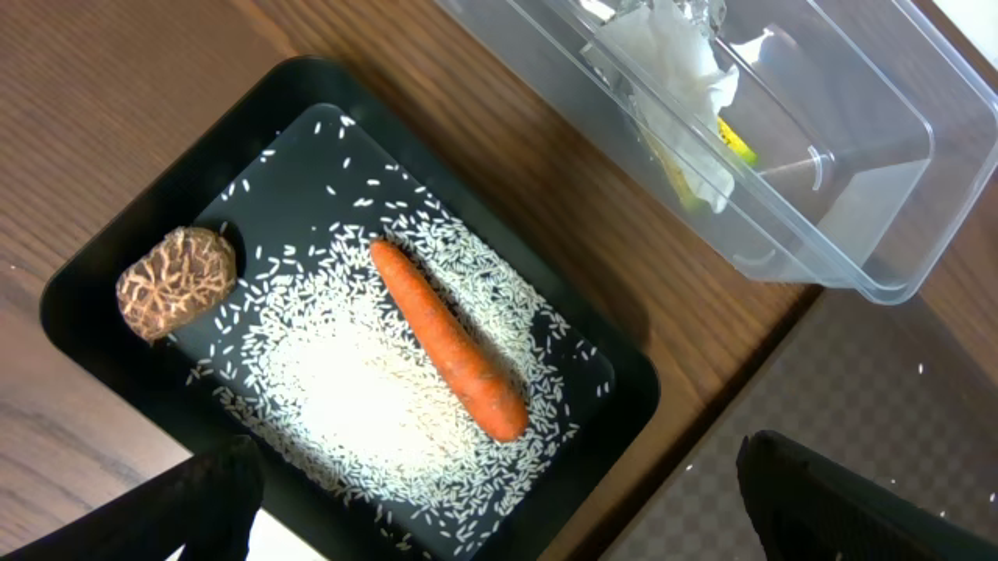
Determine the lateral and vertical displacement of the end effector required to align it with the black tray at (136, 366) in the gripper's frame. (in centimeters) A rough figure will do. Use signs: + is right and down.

-19, 8

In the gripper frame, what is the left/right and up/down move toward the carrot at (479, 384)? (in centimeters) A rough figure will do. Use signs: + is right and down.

-1, 10

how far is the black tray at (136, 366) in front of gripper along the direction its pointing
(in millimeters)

147

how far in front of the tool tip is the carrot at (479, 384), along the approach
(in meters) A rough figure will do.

0.15

